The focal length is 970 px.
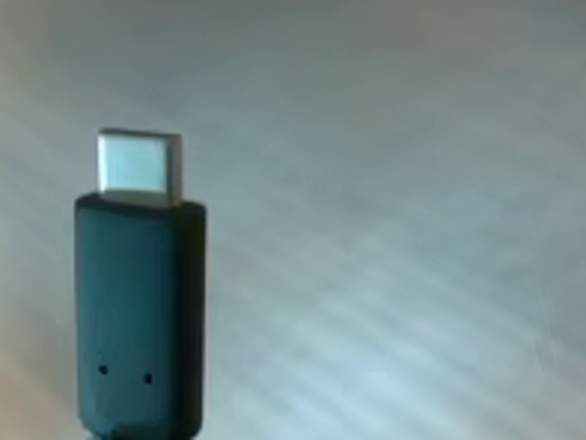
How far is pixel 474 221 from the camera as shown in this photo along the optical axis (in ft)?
0.508

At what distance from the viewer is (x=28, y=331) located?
24.1cm

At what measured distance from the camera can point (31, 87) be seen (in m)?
0.217

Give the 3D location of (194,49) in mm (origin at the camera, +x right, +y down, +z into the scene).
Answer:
(-19, -33, 181)

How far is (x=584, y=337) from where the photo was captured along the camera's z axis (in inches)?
5.87

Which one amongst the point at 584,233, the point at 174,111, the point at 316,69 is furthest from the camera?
the point at 174,111

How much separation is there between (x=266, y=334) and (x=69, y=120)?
0.066 metres

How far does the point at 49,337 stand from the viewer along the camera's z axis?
235 mm

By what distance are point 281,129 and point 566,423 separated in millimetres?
66

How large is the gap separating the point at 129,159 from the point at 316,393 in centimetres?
9.8

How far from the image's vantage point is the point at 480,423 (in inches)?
6.45

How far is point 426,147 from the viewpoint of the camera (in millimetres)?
157

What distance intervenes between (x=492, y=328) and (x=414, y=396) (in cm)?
2.1

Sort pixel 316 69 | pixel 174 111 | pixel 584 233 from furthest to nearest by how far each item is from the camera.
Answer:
pixel 174 111
pixel 316 69
pixel 584 233

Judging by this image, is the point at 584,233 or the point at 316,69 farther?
the point at 316,69

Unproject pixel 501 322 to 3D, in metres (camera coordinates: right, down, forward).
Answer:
(0.031, 0.015, 0.157)

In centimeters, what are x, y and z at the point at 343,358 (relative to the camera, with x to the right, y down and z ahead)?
(0.8, 2.4, 17.8)

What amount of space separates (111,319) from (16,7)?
0.461 ft

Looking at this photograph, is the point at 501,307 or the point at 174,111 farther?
the point at 174,111

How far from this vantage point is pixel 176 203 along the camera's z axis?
0.313ft

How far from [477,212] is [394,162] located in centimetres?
1.6

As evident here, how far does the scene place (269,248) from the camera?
0.183 meters
